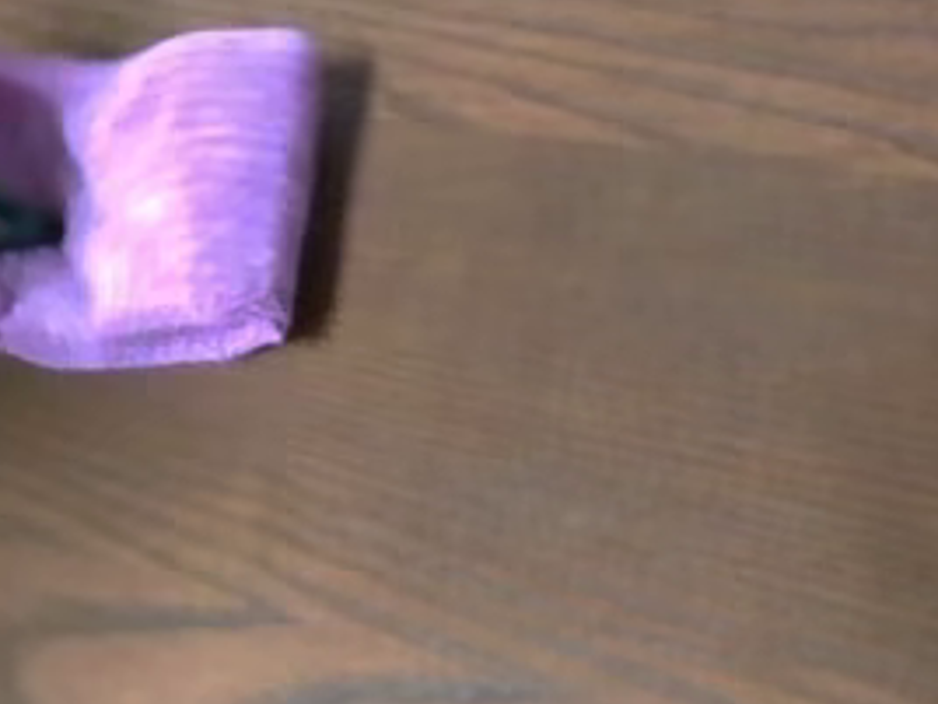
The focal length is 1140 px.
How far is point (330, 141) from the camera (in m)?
0.40
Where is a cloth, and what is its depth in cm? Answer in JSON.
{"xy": [166, 138], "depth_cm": 37.1}
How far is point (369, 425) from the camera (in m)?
0.35
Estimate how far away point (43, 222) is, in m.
0.38
